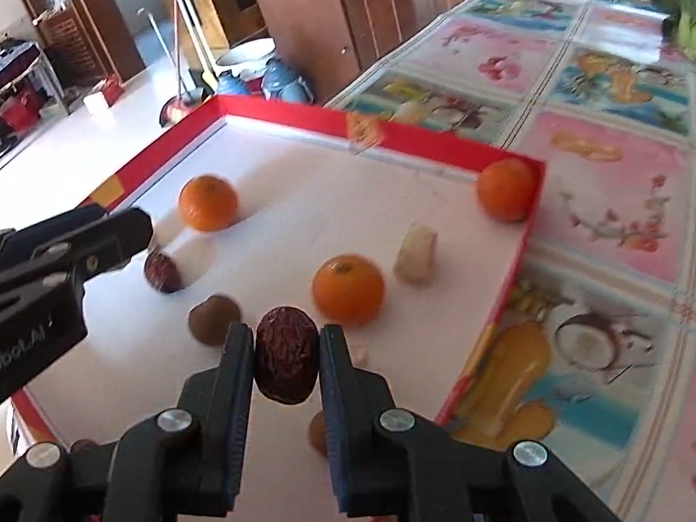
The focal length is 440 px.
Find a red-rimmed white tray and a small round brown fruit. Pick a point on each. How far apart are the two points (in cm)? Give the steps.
Red-rimmed white tray: at (319, 195), depth: about 26.9 cm
Small round brown fruit: at (288, 334), depth: about 11.5 cm
Gap in the image plane: about 5.0 cm
Depth gap = 26.9 - 11.5 = 15.4 cm
Distance = sqrt(gap in the image plane^2 + depth gap^2) = sqrt(5.0^2 + 15.4^2) = 16.2 cm
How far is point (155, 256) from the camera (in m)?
0.241
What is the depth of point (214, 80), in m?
2.118
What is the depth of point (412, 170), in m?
0.266
